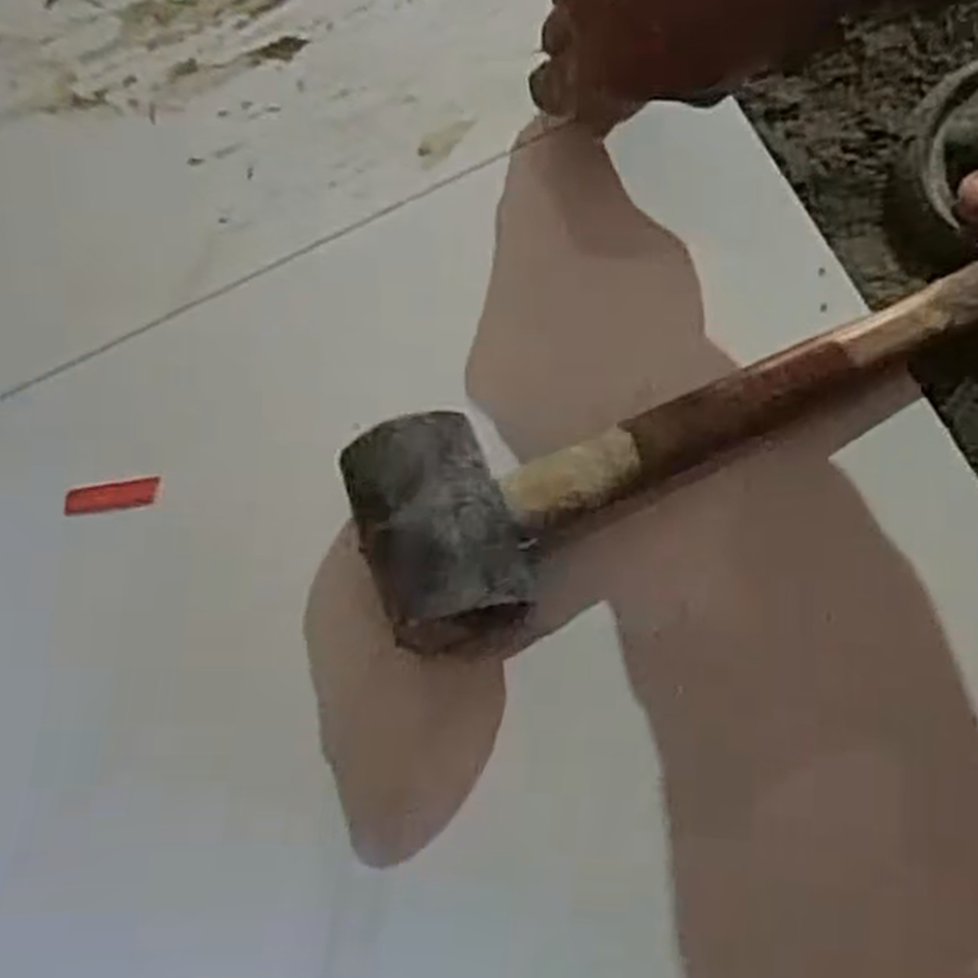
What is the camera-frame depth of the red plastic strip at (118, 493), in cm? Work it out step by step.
Opposite edges: (63, 504), (159, 489)
Real size across the view ≈ 3.9 cm
Apparent size = √((159 − 63)² + (504 − 489)²) = 97 px
Focal length ≈ 1060 px
Depth = focal length × real size / apparent size = 1060 × 3.9 / 97 = 42.6 cm
